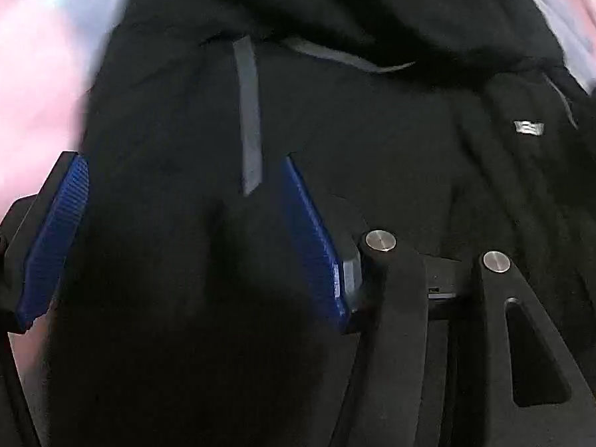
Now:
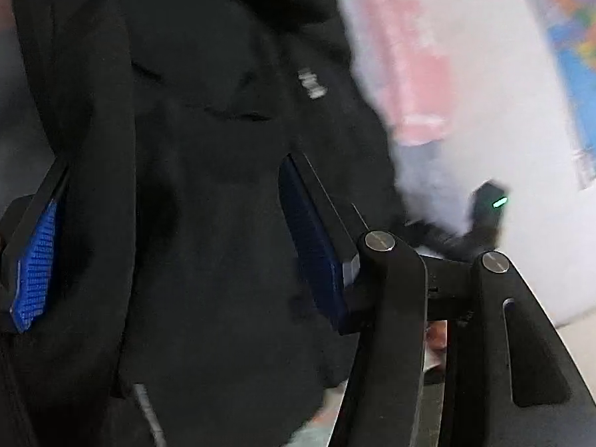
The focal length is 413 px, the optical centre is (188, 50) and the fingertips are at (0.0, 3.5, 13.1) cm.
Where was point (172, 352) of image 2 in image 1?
out of view
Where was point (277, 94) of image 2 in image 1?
[489, 184]
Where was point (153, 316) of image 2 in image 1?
out of view
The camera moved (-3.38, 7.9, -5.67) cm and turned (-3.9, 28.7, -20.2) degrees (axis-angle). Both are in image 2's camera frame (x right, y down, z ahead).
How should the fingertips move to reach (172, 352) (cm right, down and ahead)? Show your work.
Same point in image 1: out of view, so can't triangulate
Estimated depth ~ 13.9 cm
Right of the camera ~ -0.6 cm
Down from the camera ~ 12.6 cm
Offset = (right, down, depth) - fingertips = (-0.6, 12.6, 13.9) - (0.0, 3.5, 13.1) = (-0.6, 9.1, 0.8) cm
Between the fingers? no
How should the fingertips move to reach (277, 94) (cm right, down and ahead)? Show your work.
Same point in image 1: (489, 184)
Lens distortion: too large to triangulate
Estimated depth ~ 31.3 cm
Right of the camera ~ 6.9 cm
Down from the camera ~ 3.4 cm
Offset = (right, down, depth) - fingertips = (6.9, 3.4, 31.3) - (0.0, 3.5, 13.1) = (6.9, -0.1, 18.2) cm
Between the fingers? no
